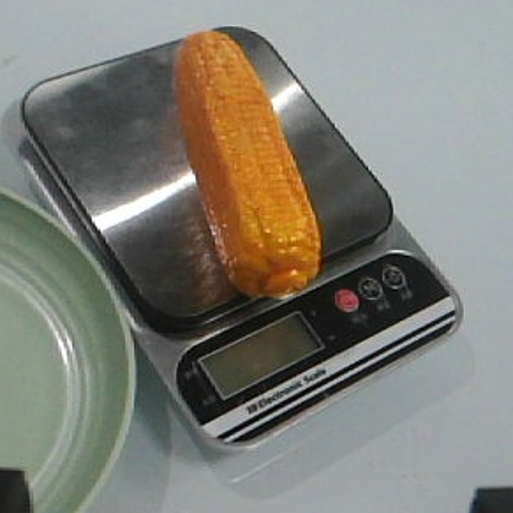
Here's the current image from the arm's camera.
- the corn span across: 4.1 cm
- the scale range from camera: 36.9 cm
